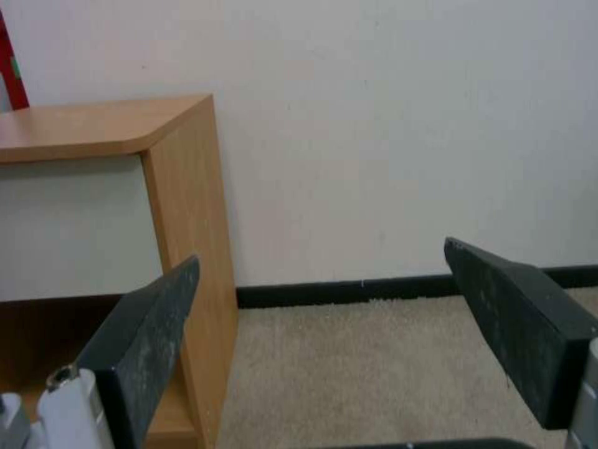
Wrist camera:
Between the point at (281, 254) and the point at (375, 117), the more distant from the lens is the point at (281, 254).
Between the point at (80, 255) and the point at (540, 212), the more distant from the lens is the point at (540, 212).
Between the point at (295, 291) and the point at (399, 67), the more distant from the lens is the point at (295, 291).
